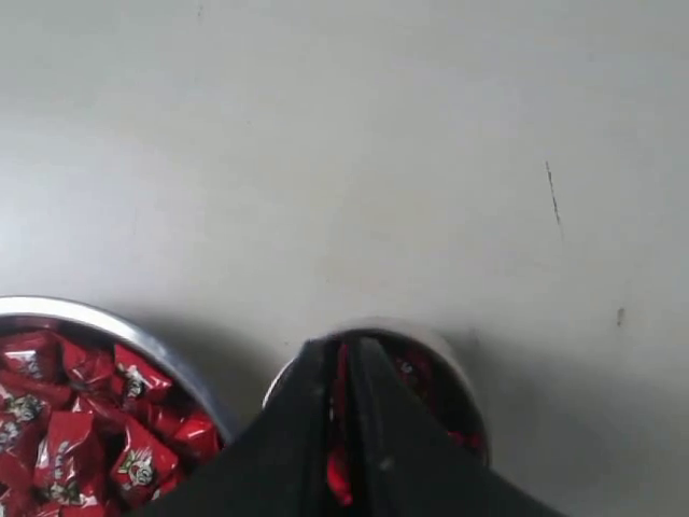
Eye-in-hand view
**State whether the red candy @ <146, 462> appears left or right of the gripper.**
left

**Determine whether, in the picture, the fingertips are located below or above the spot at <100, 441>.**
above

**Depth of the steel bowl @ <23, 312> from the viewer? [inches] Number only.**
8.6

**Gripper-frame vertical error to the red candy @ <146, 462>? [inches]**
3.5 down

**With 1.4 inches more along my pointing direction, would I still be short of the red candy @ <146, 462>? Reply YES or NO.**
YES

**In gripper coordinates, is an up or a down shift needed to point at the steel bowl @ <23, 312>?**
down

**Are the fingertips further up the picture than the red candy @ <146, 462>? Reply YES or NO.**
YES

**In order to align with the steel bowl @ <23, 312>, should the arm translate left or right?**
left

